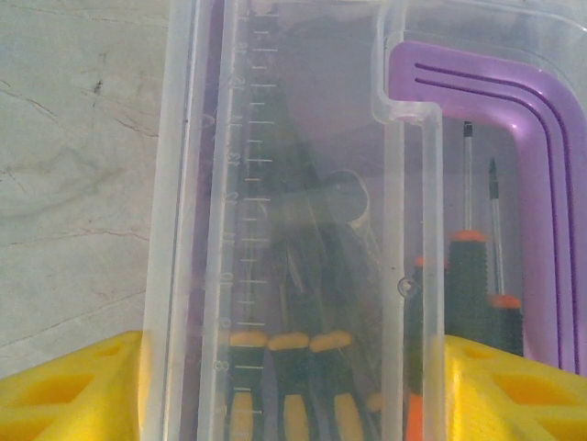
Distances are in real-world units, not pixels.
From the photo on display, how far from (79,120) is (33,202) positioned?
0.048 meters

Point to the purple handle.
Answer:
[514,101]

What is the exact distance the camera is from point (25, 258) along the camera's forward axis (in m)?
0.176

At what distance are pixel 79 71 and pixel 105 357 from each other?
0.174 meters

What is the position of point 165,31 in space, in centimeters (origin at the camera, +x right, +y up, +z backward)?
(-7.0, 10.8, -20.3)

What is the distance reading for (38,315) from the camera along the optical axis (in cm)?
17.5

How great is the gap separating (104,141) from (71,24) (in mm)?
66

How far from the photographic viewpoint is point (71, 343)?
17.8 centimetres

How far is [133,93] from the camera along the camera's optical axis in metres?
0.196

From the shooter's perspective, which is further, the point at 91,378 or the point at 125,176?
the point at 125,176

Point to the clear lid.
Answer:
(303, 185)

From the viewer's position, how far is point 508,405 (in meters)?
0.060

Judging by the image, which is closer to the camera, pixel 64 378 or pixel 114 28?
pixel 64 378

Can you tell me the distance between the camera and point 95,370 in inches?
2.80

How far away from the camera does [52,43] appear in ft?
0.617

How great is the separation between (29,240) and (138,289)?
5.8 centimetres

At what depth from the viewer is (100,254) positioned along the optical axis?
184 millimetres

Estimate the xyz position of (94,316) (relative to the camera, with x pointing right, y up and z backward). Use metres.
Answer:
(-0.098, -0.048, -0.181)
